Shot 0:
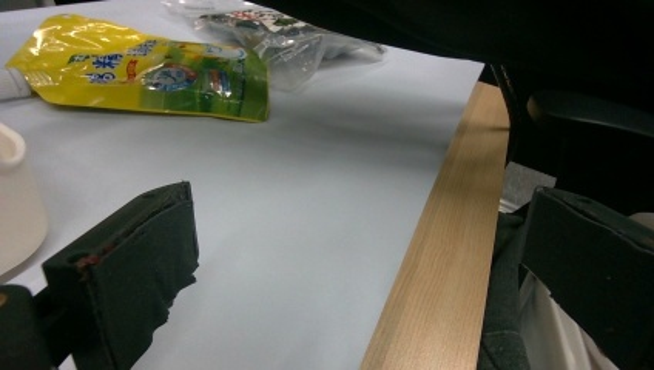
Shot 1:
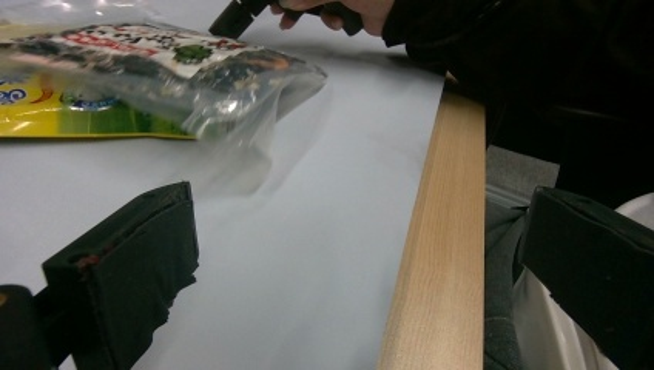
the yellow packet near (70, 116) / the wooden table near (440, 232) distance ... 25.1 centimetres
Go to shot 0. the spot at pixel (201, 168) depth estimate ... 21.8 centimetres
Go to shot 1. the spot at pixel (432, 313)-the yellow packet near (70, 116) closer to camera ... the spot at pixel (432, 313)
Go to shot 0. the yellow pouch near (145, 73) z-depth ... 26.9 centimetres
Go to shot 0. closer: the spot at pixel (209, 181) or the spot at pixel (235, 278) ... the spot at pixel (235, 278)
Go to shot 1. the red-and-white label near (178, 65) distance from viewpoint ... 21.1 centimetres
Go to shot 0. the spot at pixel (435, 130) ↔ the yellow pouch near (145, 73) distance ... 25.5 centimetres
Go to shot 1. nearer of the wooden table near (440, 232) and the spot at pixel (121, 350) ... the spot at pixel (121, 350)
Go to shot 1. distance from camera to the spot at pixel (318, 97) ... 30.3 centimetres
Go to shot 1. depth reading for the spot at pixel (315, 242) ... 18.0 centimetres
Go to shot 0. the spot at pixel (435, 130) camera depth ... 31.3 centimetres
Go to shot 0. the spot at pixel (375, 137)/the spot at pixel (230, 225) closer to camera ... the spot at pixel (230, 225)
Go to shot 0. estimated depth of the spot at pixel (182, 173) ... 21.2 centimetres
